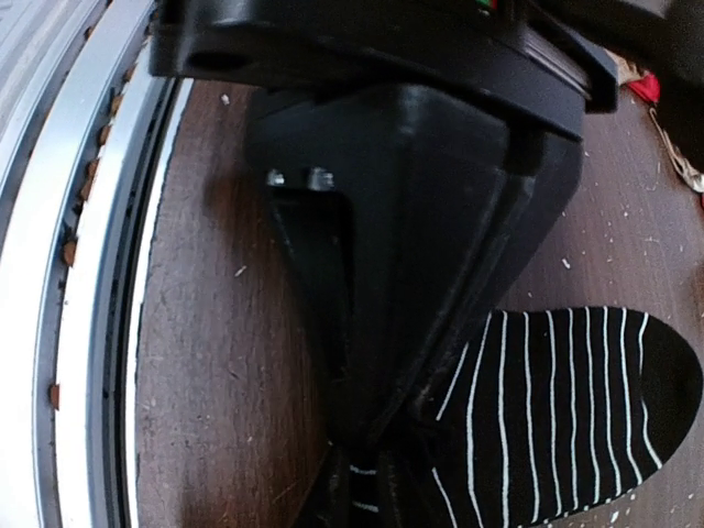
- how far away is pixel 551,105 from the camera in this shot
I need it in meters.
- Close to 0.053 meters.
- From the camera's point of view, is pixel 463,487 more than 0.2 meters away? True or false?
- False
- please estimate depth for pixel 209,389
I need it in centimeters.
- The depth is 9.1 centimeters.
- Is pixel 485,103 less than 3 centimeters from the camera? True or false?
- False
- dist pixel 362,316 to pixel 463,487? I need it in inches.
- Somewhere around 2.9 inches.
